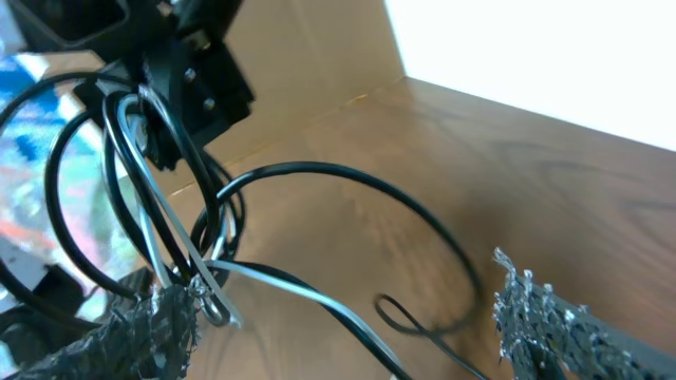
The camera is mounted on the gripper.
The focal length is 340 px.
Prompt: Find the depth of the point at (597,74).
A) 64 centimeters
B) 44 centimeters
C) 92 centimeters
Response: B)

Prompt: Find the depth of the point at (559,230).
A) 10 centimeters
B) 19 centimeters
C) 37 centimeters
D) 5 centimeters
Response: C)

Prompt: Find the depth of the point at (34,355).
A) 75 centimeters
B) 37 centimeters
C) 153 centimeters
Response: B)

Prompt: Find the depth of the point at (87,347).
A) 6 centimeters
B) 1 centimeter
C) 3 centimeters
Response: A)

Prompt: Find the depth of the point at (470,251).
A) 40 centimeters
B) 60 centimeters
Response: A)

